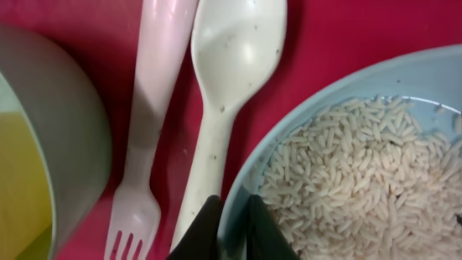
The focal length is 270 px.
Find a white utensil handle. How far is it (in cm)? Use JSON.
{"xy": [205, 181], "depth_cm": 11.2}
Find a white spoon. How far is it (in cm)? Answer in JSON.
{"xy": [240, 19], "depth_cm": 9.4}
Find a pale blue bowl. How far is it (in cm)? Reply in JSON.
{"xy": [450, 75], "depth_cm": 8.7}
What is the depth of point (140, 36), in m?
0.11
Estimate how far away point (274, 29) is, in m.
0.09
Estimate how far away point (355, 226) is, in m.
0.10
